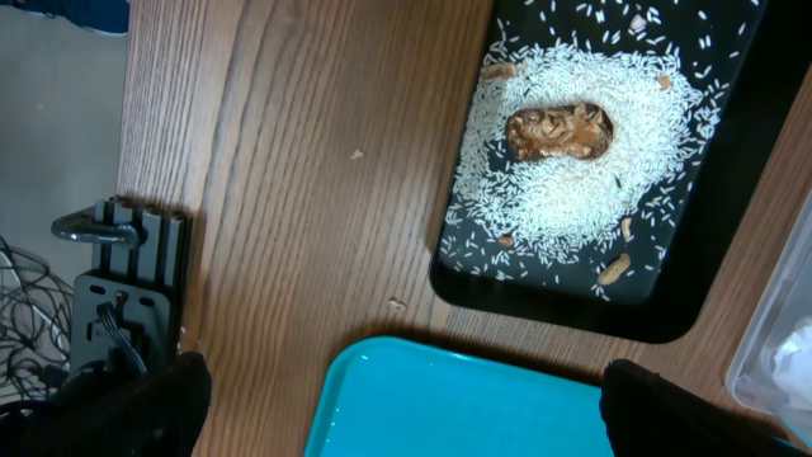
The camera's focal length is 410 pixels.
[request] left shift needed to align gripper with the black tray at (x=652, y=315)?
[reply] No
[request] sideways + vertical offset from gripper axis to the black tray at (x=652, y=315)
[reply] 18 cm right; 12 cm down
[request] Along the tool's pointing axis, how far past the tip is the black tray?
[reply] 18 cm
